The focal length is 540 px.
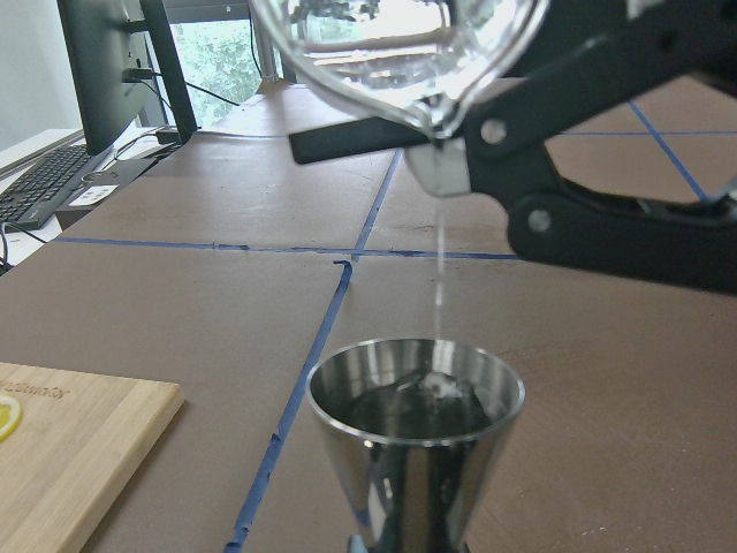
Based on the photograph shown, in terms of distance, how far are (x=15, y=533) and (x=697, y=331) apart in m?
0.513

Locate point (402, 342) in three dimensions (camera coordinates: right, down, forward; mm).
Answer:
(9, 18, 151)

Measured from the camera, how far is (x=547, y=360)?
17.05 inches

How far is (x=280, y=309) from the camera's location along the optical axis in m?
0.519

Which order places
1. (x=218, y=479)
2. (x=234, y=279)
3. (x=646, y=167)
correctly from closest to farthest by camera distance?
1. (x=218, y=479)
2. (x=234, y=279)
3. (x=646, y=167)

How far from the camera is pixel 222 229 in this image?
26.46 inches

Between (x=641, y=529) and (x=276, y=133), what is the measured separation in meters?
0.864

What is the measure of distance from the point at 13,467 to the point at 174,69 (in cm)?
87.3

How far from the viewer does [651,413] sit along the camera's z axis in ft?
1.243

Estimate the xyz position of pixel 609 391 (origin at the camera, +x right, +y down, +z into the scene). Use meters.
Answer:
(0.179, 0.083, 0.399)

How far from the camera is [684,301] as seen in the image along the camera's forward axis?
484 mm

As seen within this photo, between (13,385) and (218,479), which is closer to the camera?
(218,479)

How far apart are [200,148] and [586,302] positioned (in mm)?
725

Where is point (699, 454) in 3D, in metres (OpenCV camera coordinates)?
(0.215, 0.114, 0.347)

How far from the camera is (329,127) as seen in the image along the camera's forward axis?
4.24 inches

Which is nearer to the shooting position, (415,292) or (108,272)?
(415,292)

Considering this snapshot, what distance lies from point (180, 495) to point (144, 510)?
0.89 inches

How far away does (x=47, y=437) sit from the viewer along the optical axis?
0.375 metres

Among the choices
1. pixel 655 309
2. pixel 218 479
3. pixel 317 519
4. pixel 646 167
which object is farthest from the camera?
pixel 646 167

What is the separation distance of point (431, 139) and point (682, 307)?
0.463m

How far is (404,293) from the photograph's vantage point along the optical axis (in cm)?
52.7

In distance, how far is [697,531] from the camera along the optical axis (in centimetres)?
30.4

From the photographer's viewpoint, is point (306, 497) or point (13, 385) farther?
point (13, 385)
